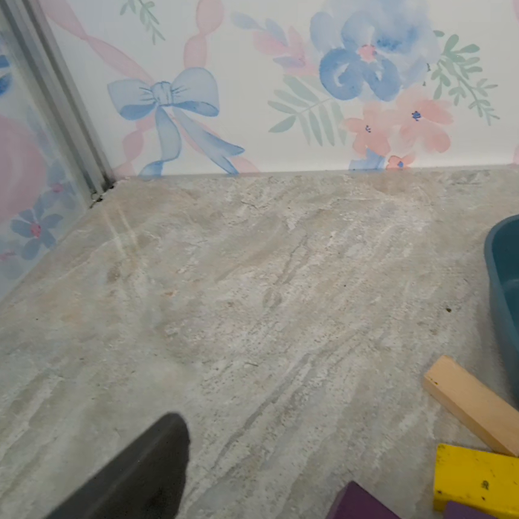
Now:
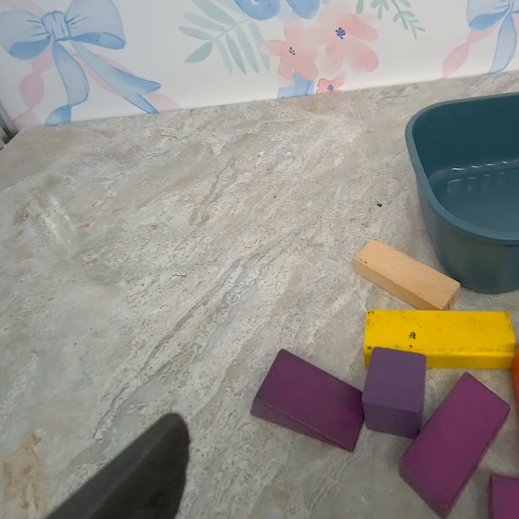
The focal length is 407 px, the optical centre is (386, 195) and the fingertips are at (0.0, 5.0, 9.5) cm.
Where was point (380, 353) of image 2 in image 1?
[454, 509]
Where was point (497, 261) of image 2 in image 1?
out of view
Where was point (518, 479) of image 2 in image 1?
out of view
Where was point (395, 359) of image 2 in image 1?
out of view
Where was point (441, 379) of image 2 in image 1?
out of view
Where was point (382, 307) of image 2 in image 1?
[450, 438]
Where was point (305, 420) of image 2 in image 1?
out of view
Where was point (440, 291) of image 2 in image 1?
[515, 433]
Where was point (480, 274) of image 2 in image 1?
out of view
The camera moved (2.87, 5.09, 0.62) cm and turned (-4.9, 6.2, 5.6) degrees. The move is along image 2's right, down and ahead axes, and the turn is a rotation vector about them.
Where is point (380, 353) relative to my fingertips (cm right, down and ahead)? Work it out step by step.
Match in image 1: (454, 509)
Lens distortion: small, but non-square pixels can throw off triangulation
Depth by eye ≈ 22.3 cm
Right of the camera ≈ -0.3 cm
Down from the camera ≈ 8.1 cm
Offset = (right, down, depth) − fingertips = (-0.3, 8.1, 22.3) − (0.0, 5.0, 9.5) = (-0.3, 3.1, 12.8) cm
Is that point where the fingertips would close? no
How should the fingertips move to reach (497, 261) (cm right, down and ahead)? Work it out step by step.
Match in image 1: out of view, so can't triangulate
Depth by eye ≈ 24.9 cm
Right of the camera ≈ 6.8 cm
Down from the camera ≈ 3.8 cm
Offset = (right, down, depth) − fingertips = (6.8, 3.8, 24.9) − (0.0, 5.0, 9.5) = (6.8, -1.2, 15.4) cm
Is that point where the fingertips would close? no
